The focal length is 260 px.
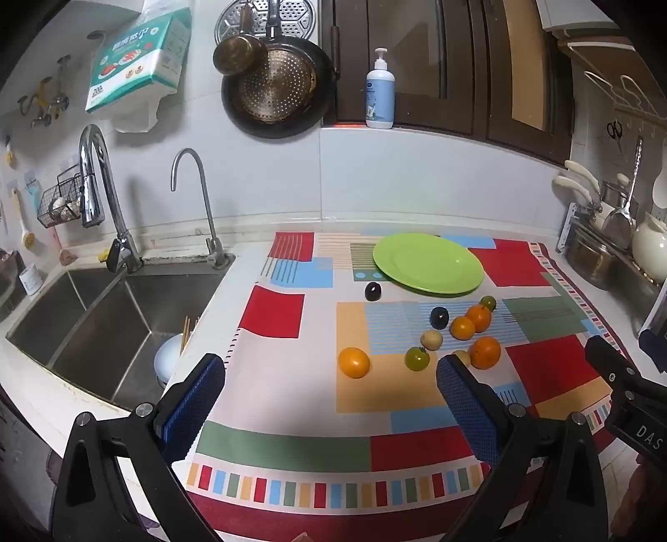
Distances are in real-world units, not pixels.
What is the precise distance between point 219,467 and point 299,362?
0.154 metres

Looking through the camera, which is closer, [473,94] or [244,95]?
[244,95]

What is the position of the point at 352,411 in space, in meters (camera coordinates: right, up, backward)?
(0.022, -0.131, -0.238)

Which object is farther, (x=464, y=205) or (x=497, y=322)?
(x=464, y=205)

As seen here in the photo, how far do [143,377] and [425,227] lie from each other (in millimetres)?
763

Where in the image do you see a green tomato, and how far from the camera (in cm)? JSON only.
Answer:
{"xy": [417, 359], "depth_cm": 26.7}

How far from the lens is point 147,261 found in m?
0.536

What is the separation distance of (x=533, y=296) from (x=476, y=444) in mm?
474

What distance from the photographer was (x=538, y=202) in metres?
0.495

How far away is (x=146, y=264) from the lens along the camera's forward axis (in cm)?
52.9

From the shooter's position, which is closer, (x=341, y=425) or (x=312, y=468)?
(x=312, y=468)

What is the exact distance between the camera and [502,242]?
536mm

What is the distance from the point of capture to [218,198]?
0.524 m

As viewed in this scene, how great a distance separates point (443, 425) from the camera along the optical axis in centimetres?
21.5

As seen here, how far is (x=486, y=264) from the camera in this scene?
474 millimetres

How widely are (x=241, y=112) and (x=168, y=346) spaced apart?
511mm

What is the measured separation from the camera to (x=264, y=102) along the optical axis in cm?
37.5

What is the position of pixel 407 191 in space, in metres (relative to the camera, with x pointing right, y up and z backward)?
(0.167, 0.199, -0.515)
